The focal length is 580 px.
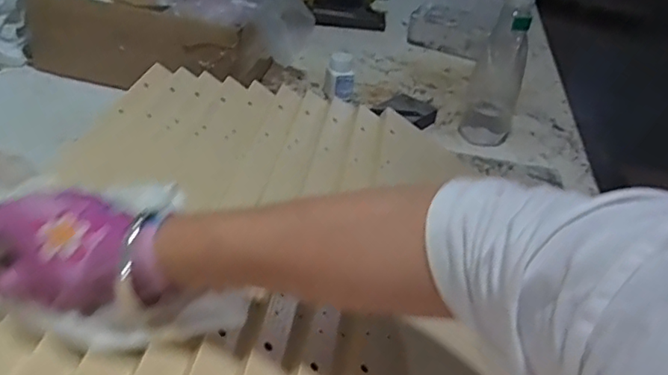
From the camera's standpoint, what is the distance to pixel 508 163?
820mm

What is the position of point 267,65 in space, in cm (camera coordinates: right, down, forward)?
(-11.7, -21.4, 101.0)

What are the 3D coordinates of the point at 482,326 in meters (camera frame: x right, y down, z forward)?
(0.079, 0.074, 0.306)

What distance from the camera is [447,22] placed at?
3.826ft

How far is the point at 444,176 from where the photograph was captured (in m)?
0.605

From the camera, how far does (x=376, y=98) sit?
97.4cm

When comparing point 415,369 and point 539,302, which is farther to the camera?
point 415,369

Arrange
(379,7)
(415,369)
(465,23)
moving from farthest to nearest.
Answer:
1. (379,7)
2. (465,23)
3. (415,369)

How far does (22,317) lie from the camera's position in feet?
1.193

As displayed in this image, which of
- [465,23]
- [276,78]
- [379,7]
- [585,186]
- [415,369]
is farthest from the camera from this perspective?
[379,7]

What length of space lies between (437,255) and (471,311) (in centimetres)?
3.4

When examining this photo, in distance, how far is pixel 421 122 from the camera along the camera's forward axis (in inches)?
36.06

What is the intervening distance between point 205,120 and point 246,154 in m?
0.066

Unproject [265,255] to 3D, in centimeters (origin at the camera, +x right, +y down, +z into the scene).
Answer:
(-4.0, 4.0, 34.1)

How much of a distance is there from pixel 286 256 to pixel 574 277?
163 millimetres

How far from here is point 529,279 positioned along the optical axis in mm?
261

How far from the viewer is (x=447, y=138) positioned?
913 mm

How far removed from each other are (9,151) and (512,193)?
63.6 centimetres

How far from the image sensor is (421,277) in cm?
32.9

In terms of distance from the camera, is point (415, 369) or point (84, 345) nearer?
point (84, 345)

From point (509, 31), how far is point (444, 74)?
274mm

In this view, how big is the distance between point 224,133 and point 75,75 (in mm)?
426
